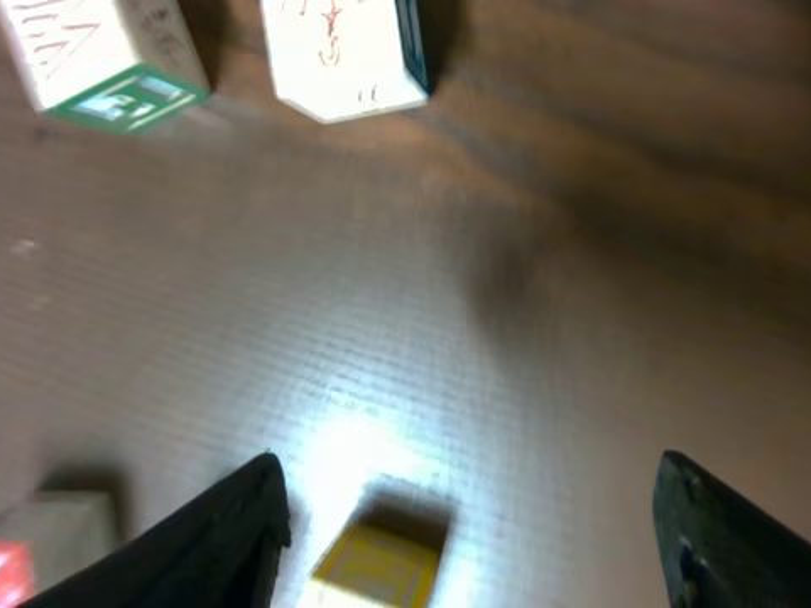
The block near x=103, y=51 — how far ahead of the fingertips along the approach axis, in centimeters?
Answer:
6.7 cm
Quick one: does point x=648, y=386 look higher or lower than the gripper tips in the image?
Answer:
Higher
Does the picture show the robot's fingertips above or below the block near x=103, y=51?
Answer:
Below
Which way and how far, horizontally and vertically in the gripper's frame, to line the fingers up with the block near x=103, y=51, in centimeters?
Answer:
Left: 8.4 cm, up: 7.2 cm
